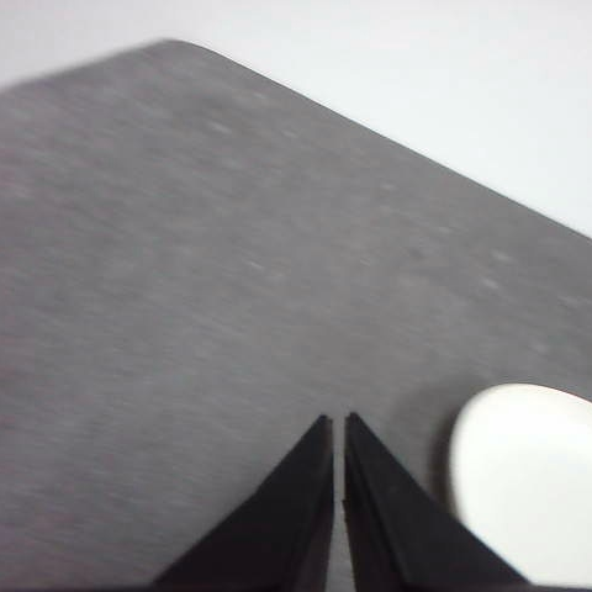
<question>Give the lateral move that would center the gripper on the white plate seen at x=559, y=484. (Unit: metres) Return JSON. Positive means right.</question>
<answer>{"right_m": 0.124}</answer>
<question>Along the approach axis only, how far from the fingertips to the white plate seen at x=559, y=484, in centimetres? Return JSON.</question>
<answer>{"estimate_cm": 15.8}</answer>
